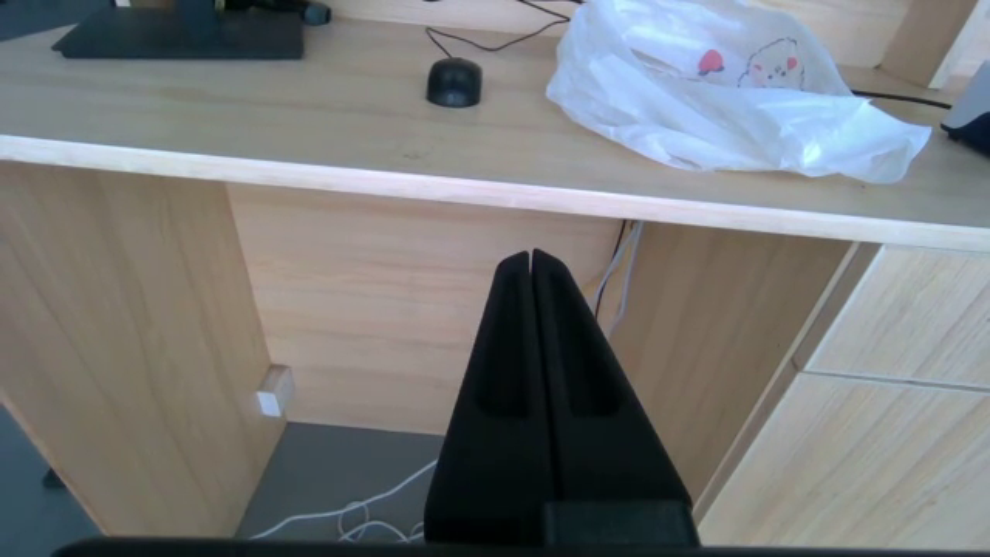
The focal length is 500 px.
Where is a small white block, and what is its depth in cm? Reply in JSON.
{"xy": [276, 392], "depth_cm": 112.2}
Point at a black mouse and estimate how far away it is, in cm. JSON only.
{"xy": [455, 71], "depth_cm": 46.2}
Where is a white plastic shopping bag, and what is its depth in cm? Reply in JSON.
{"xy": [641, 82], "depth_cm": 38.4}
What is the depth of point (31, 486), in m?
1.092
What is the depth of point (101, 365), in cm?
65.3
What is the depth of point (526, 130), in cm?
42.8
